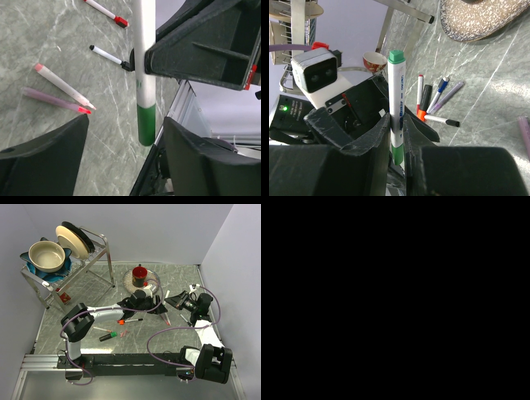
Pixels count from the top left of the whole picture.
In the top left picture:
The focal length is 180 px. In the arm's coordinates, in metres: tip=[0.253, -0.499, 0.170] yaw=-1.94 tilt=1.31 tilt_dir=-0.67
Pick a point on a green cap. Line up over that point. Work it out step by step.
Green cap: at (146, 124)
Spot straight below the gripper: (49, 131)
Error right in the picture ≈ -0.014 m (measured parallel to the ground, though from here the point appears right of the landing spot)
Error up in the picture ≈ -0.009 m (measured parallel to the ground, though from here the point appears above the landing spot)
Picture right, in the arm's axes = (cos(yaw), sin(yaw)) = (cos(-1.94), sin(-1.94)) = (-0.361, -0.933)
Picture up, in the arm's axes = (-sin(yaw), cos(yaw)) = (0.933, -0.361)
Move = error right × picture right + error up × picture up = -0.014 × (-0.361, -0.933) + (-0.009) × (0.933, -0.361) = (-0.003, 0.016) m
Goal = tip + move = (0.253, -0.499) + (-0.003, 0.016) = (0.250, -0.483) m
Distance to move = √((-0.003)² + 0.016²) = 0.016 m
Lined up before moving (within 0.02 m)? 0.016 < 0.02, so yes
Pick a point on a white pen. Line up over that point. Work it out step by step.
White pen: at (144, 24)
Spot straight below the gripper: (49, 131)
Error right in the picture ≈ -0.043 m (measured parallel to the ground, though from here the point appears right of the landing spot)
Error up in the picture ≈ 0.039 m
Picture right, in the arm's axes = (cos(yaw), sin(yaw)) = (cos(-1.94), sin(-1.94)) = (-0.361, -0.933)
Picture up, in the arm's axes = (-sin(yaw), cos(yaw)) = (0.933, -0.361)
Move = error right × picture right + error up × picture up = -0.043 × (-0.361, -0.933) + 0.039 × (0.933, -0.361) = (0.052, 0.026) m
Goal = tip + move = (0.253, -0.499) + (0.052, 0.026) = (0.305, -0.473) m
Distance to move = √(0.052² + 0.026²) = 0.058 m
Lined up before moving (within 0.02 m)? 0.058 ≥ 0.02, so no
